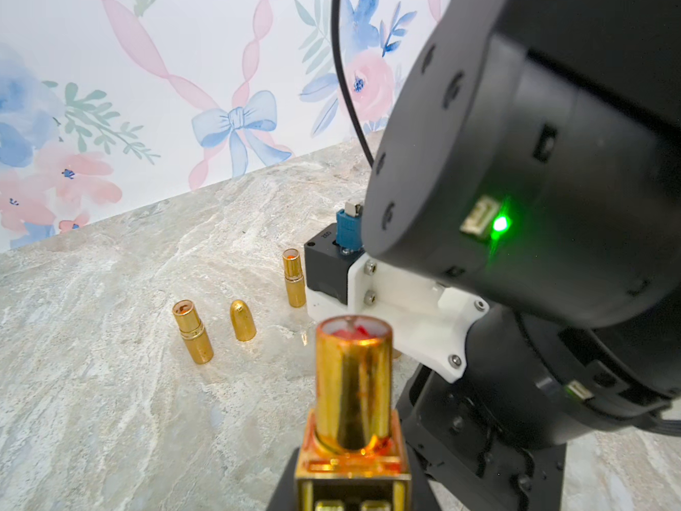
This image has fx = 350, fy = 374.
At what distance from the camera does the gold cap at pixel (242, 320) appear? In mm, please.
313 millimetres
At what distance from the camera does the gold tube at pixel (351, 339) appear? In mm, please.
69 millimetres
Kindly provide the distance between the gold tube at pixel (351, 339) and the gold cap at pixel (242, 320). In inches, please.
10.5 inches
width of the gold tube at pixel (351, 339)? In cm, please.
1.6 centimetres
